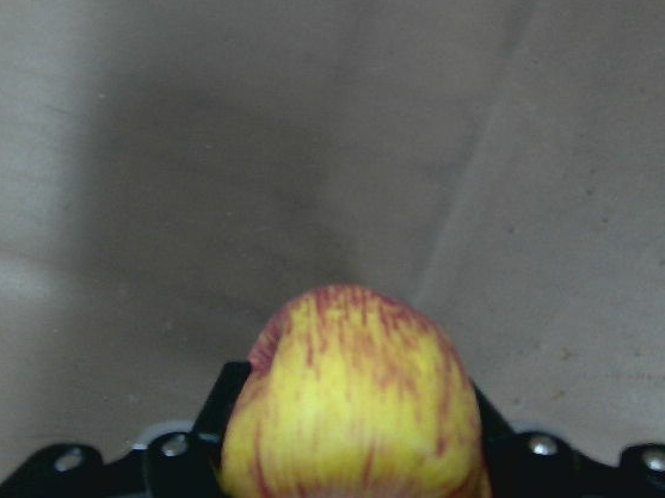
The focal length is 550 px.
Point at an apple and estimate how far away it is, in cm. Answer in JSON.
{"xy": [356, 405], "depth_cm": 9.8}
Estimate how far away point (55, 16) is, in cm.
15.5
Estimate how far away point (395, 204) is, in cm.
16.2
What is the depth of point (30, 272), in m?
0.17
